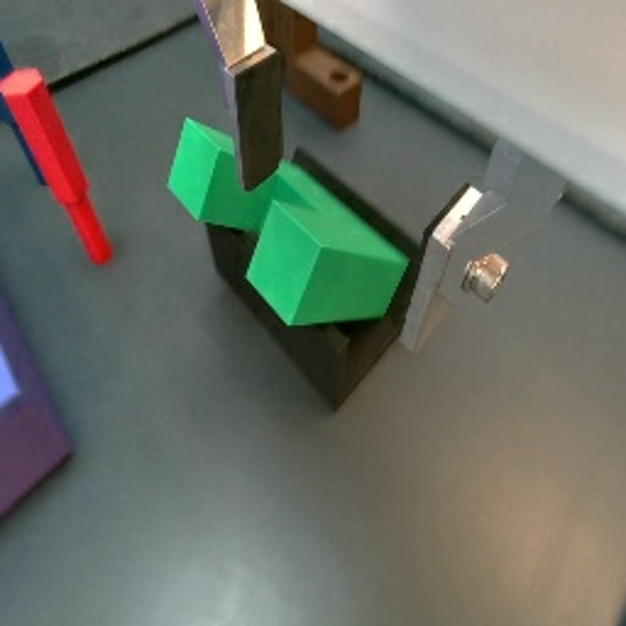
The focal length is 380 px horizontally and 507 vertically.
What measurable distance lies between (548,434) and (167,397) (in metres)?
0.221

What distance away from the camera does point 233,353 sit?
243mm

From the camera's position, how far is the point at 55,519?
0.196 meters

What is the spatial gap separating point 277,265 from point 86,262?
0.188 meters

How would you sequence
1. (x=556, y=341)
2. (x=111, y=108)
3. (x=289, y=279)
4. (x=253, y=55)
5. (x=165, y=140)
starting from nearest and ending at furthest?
(x=253, y=55) < (x=289, y=279) < (x=556, y=341) < (x=165, y=140) < (x=111, y=108)

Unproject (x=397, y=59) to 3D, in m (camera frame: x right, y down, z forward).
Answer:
(0.018, -0.038, 0.076)

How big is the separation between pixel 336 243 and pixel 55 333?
0.657 feet

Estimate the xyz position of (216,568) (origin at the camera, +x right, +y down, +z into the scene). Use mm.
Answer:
(-43, 92, 185)

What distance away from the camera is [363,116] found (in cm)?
36.5

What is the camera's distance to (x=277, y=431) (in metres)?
0.218

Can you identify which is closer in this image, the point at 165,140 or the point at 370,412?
the point at 370,412

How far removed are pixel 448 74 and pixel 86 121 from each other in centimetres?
39.9

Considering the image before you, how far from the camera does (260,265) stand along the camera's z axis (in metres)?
0.172

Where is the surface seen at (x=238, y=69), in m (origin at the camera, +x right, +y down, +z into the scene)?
(-0.020, -0.056, 0.115)

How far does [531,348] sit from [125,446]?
24.9 cm

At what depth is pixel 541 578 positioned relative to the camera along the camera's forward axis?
18.0 centimetres

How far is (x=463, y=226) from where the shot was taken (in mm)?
102

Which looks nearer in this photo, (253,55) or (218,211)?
(253,55)

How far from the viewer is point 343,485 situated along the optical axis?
0.666 feet

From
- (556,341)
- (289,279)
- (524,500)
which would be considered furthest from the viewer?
(556,341)

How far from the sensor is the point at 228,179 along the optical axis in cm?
19.9

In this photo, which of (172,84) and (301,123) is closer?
(301,123)

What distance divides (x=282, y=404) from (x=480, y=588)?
0.398 ft
